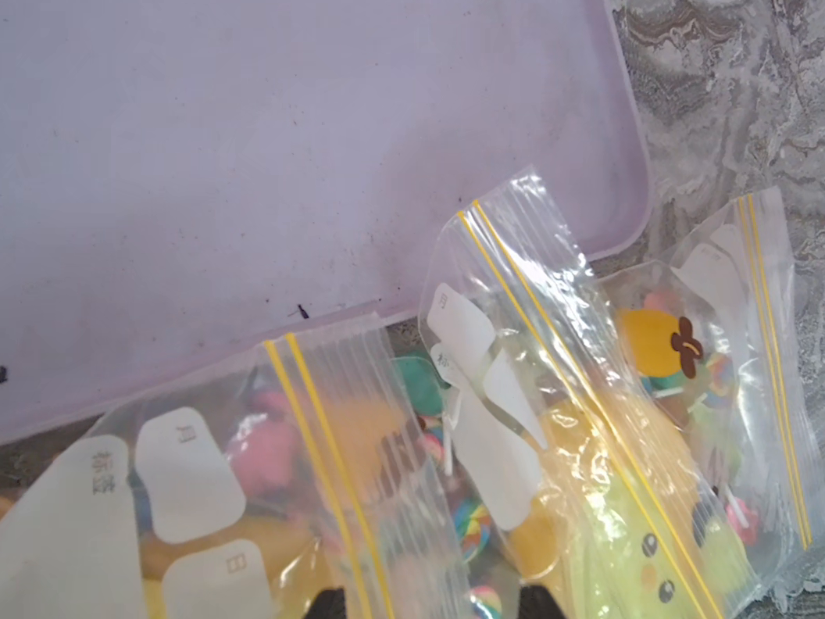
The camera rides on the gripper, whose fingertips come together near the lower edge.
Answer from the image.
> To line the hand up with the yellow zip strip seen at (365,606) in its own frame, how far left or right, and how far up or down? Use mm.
Shift 16 mm to the left and 23 mm down.
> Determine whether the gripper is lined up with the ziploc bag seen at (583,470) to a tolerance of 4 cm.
No
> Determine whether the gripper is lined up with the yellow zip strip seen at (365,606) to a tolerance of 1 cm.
No
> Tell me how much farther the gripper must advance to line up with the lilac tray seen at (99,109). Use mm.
Still 118 mm.
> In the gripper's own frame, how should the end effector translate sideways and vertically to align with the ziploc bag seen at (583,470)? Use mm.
The in-plane displacement from the gripper axis to the ziploc bag seen at (583,470) amounts to 50 mm to the right and 34 mm down.
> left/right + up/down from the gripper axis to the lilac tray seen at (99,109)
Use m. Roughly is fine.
Aligning the claw with the lilac tray seen at (99,109) in the tool frame takes 0.11 m to the left and 0.07 m up.
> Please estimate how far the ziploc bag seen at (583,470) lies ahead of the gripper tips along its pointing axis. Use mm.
Roughly 72 mm.
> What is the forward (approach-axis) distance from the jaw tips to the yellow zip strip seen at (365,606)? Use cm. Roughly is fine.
Roughly 2 cm ahead of the tips.
